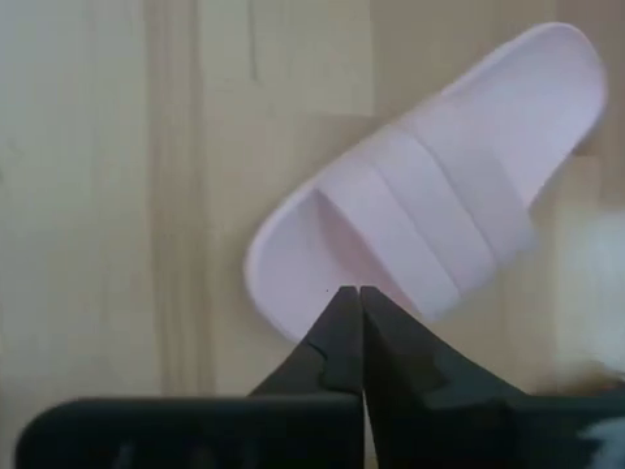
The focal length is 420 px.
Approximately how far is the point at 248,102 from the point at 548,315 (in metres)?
0.248

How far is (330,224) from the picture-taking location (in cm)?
22.4

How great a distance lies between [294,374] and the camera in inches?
2.46

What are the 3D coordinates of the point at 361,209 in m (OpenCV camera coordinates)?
(0.024, -0.013, 0.208)

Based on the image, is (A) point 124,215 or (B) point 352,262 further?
(B) point 352,262

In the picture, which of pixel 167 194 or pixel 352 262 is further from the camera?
pixel 352 262

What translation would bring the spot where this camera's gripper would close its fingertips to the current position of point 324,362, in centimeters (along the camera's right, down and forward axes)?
(-1.3, 0.2, -4.3)

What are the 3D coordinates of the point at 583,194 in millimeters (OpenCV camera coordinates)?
(199, -29, 302)

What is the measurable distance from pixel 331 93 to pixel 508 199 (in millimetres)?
112

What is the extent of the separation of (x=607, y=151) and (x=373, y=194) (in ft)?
0.725

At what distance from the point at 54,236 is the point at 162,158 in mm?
58

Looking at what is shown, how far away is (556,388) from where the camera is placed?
298mm

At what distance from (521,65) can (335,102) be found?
0.120 m

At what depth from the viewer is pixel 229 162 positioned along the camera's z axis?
8.42 inches

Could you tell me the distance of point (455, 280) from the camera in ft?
0.744

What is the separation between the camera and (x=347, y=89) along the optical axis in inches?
9.18

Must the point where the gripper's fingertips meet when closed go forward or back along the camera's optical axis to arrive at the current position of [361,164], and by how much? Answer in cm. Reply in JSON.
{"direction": "forward", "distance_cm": 10.4}

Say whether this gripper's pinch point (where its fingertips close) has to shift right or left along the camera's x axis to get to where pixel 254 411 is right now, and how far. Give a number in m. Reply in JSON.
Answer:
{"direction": "left", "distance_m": 0.019}

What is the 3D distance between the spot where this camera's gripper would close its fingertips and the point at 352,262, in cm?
12.2

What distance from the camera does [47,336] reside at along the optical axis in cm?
19.1

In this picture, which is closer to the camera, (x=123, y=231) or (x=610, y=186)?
(x=123, y=231)

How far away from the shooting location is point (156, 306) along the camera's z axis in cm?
20.5

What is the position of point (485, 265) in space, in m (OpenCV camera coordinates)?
(0.095, 0.017, 0.229)

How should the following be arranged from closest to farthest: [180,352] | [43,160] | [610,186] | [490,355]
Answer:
[43,160], [180,352], [490,355], [610,186]

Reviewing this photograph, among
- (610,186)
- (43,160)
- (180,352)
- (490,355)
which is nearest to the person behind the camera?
(43,160)

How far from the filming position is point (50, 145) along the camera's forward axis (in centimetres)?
18.8

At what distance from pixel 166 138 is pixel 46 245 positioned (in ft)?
0.232
